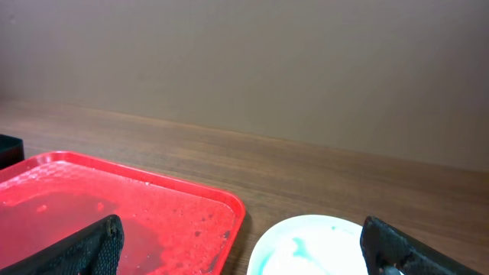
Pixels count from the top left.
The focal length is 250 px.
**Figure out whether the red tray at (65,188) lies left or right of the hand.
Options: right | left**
left

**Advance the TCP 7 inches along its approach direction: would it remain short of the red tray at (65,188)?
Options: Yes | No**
Yes

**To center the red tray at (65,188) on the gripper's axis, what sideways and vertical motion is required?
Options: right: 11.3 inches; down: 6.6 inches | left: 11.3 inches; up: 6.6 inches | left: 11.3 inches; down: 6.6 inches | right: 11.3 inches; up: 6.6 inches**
left: 11.3 inches; down: 6.6 inches

